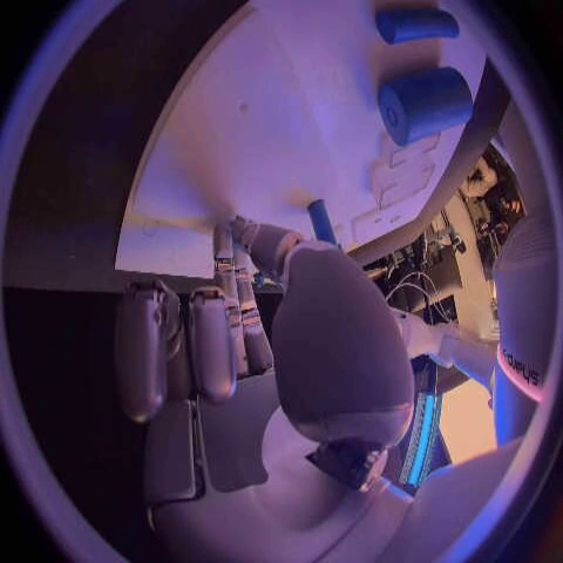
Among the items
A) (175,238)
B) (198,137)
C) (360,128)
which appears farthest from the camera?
(175,238)

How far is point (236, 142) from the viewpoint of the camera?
0.229 feet

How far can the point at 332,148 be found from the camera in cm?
9.3

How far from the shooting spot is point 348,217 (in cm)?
19.4

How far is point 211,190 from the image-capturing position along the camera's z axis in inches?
3.60

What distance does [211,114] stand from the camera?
0.05m

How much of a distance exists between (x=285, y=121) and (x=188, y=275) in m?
0.21

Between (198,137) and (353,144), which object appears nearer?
(198,137)

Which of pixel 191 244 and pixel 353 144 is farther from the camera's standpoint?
pixel 191 244

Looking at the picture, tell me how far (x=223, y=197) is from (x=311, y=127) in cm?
6.9

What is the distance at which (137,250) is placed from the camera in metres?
0.12

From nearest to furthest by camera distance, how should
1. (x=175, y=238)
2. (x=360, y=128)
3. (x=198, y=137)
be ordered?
(x=198, y=137), (x=360, y=128), (x=175, y=238)

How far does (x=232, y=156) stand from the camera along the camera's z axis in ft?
0.25

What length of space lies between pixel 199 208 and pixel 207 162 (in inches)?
1.30

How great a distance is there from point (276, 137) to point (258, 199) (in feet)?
0.15

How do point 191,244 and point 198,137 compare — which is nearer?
point 198,137

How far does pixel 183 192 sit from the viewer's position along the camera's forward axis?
8.2 cm

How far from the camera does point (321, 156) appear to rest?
3.85 inches

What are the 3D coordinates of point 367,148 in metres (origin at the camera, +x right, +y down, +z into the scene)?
(0.072, -0.085, 0.097)

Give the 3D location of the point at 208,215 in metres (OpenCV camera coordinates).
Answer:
(-0.052, -0.040, 0.109)

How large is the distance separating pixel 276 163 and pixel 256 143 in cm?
2.0

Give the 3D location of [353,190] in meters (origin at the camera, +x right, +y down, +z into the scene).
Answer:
(0.080, -0.076, 0.144)
